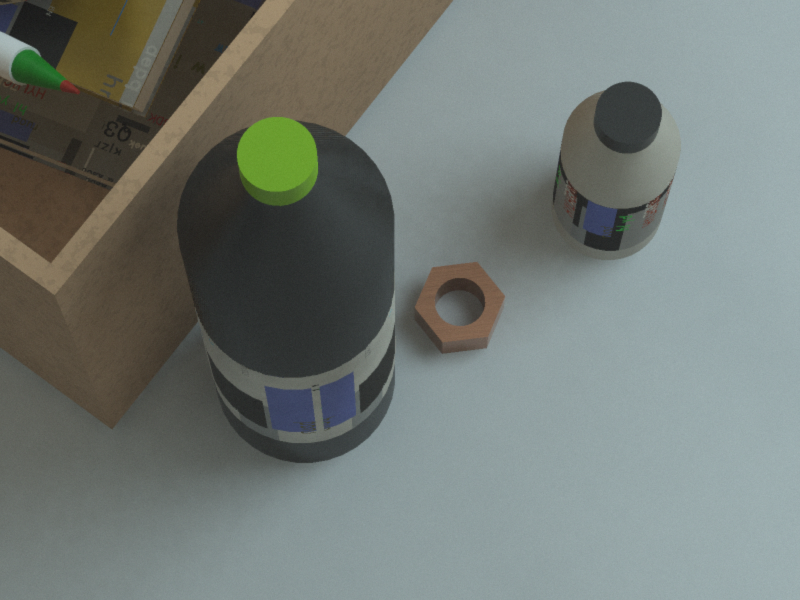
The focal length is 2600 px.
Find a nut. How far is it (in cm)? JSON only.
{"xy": [469, 283], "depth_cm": 127.1}
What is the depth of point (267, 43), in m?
1.093
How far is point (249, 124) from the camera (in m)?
1.144
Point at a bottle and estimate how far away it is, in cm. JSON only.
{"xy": [615, 171], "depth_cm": 119.2}
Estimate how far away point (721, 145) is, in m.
1.307
